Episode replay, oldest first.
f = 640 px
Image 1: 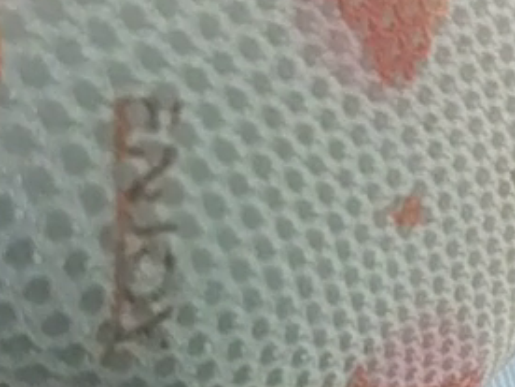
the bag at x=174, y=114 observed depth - 54 mm
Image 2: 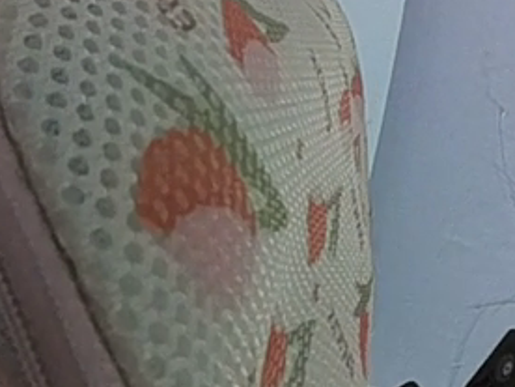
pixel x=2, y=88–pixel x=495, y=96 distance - 591 mm
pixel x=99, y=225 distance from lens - 68 mm
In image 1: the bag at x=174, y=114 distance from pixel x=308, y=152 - 14 mm
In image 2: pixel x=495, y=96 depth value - 592 mm
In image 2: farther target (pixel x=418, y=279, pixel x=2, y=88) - pixel x=418, y=279
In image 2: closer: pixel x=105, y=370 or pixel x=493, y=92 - pixel x=105, y=370
